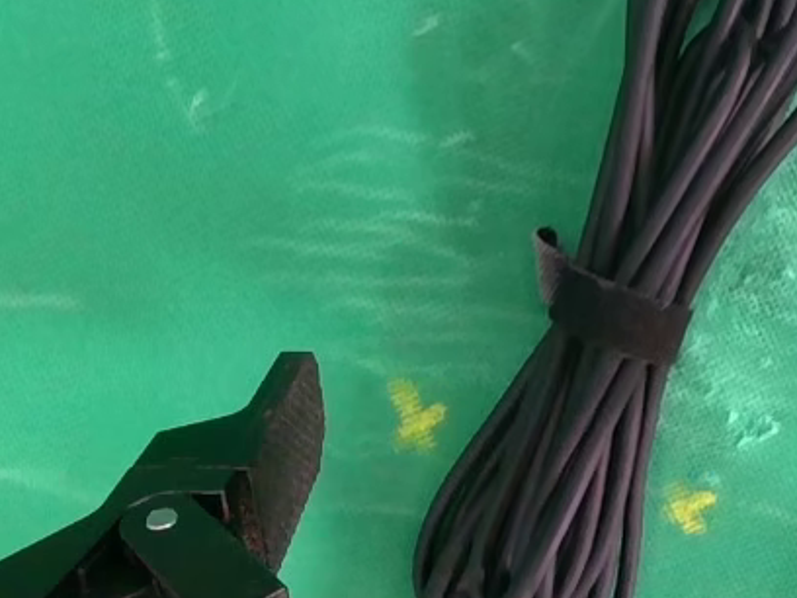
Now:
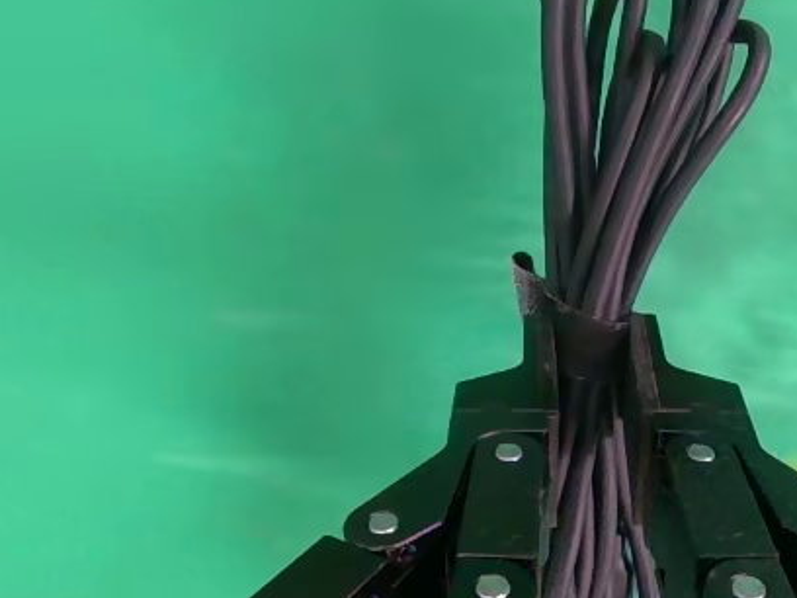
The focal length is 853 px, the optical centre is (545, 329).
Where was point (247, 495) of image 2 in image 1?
[24, 508]
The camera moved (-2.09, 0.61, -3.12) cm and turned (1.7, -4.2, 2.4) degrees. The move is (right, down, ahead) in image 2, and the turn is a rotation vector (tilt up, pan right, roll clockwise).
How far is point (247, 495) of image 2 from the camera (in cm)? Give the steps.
Match in image 1: (24, 508)
Lens distortion: small
Without the rotation = (24, 508) rotated by (-1.7, 4.2, -2.4) degrees = (111, 547)
Disparity in x = 111 − 247 = -136 px
Pixels from centre = 111 − 545 = -434 px
Depth = (focal length × move right − pixels from centre × move ahead) ÷ disparity = (853 × (-2.09) − (-434) × (-3.12)) ÷ (-136) = (-1782.77 − 1354.08) ÷ (-136) = -3136.85 ÷ (-136) = 23.1 cm
